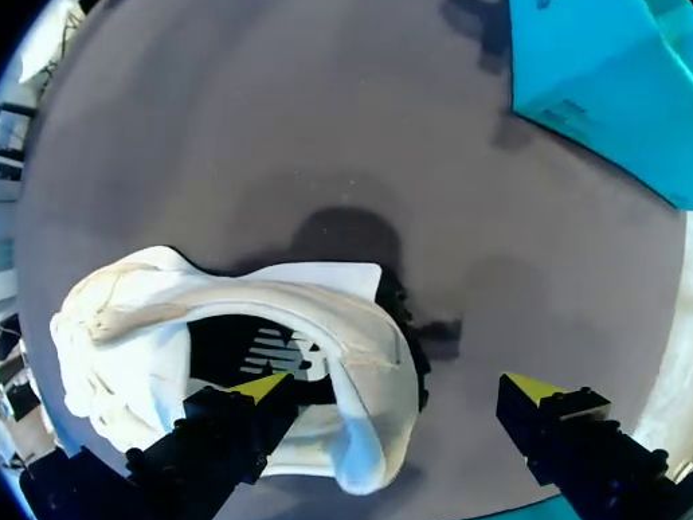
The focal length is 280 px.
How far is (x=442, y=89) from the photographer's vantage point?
0.546 ft

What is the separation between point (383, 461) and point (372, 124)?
0.180 m

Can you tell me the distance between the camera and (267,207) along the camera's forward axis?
0.176 m

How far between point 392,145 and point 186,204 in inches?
5.84

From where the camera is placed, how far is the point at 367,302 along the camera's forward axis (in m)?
0.133

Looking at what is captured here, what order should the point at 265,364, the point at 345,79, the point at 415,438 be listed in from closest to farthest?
the point at 265,364, the point at 345,79, the point at 415,438

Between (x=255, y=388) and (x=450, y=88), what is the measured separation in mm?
213

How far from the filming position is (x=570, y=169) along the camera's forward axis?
0.549 ft

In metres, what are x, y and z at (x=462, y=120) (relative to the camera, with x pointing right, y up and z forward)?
(0.076, 0.099, 0.168)

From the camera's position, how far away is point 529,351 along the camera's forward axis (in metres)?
0.181

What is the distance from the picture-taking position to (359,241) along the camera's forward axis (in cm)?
17.7

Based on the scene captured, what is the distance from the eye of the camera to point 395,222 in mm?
175

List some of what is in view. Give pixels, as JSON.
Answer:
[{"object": "shoe", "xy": [153, 308]}]

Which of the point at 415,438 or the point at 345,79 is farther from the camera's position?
the point at 415,438

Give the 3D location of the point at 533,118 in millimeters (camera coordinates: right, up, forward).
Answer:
(135, 111, 160)

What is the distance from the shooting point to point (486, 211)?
173mm

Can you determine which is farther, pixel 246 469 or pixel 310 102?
pixel 310 102

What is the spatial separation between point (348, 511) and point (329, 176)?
0.300m
